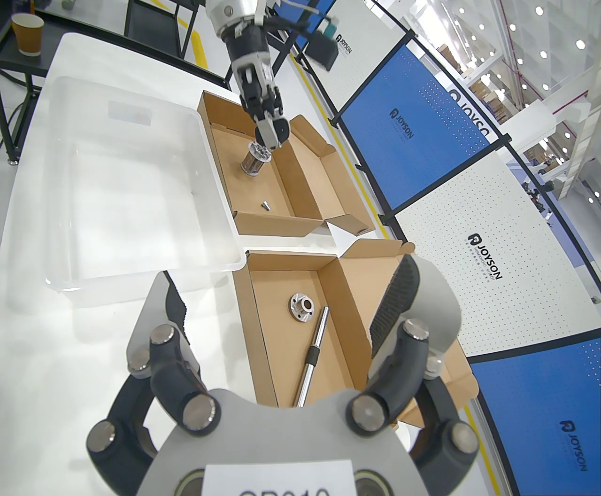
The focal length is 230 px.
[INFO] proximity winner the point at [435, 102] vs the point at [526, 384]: The point at [526, 384].
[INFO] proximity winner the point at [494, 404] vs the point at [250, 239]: The point at [250, 239].
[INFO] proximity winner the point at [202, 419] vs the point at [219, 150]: The point at [202, 419].
